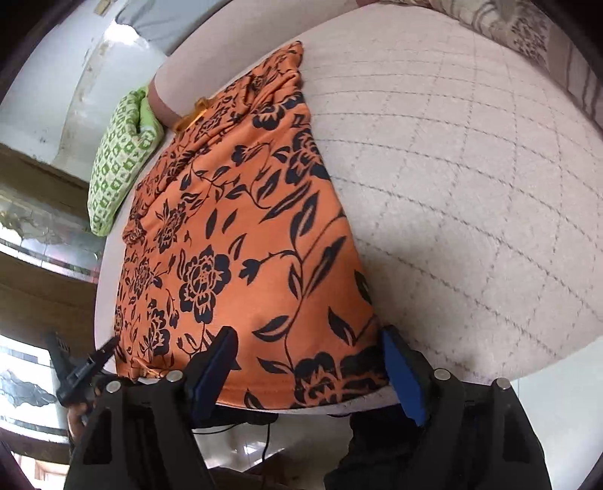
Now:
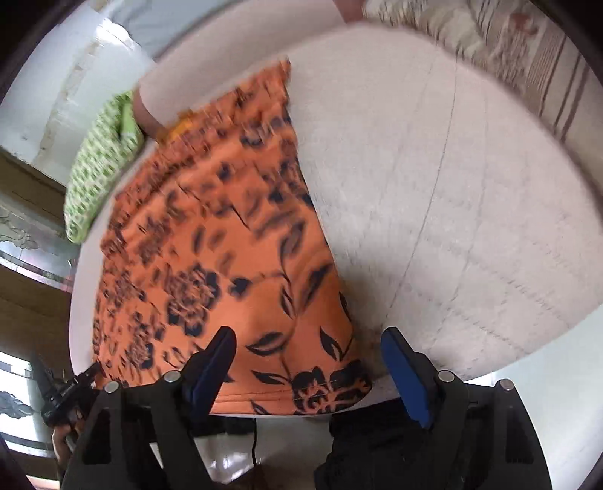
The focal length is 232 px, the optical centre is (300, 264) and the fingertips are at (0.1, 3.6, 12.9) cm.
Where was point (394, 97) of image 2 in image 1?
[410, 68]
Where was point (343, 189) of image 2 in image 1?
[360, 162]
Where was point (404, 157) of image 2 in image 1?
[425, 128]
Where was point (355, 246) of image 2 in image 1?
[376, 219]
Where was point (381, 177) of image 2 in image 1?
[401, 148]
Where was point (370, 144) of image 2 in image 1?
[387, 116]
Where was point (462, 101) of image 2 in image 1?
[483, 72]
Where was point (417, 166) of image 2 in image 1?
[440, 137]
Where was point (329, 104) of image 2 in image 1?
[343, 80]
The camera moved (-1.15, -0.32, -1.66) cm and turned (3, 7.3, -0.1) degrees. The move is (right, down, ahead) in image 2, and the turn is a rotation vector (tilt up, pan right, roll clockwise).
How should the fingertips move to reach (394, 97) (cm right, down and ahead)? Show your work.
Same point in image 1: (410, 68)
Lens distortion: too large to triangulate
Depth ≈ 17.4 cm
Right of the camera ≈ 9.5 cm
Down from the camera ≈ -16.9 cm
Offset = (right, down, depth) − fingertips = (9.5, -16.9, 17.4) − (0.1, 3.6, 12.9) = (9.4, -20.5, 4.5) cm
Between the fingers? no
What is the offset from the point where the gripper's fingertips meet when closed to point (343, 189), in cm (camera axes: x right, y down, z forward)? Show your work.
Same point in image 1: (360, 162)
Lens distortion: too large to triangulate
Depth ≈ 17.0 cm
Right of the camera ≈ 3.3 cm
Down from the camera ≈ -5.8 cm
Offset = (right, down, depth) − fingertips = (3.3, -5.8, 17.0) − (0.1, 3.6, 12.9) = (3.2, -9.4, 4.1) cm
Between the fingers? no
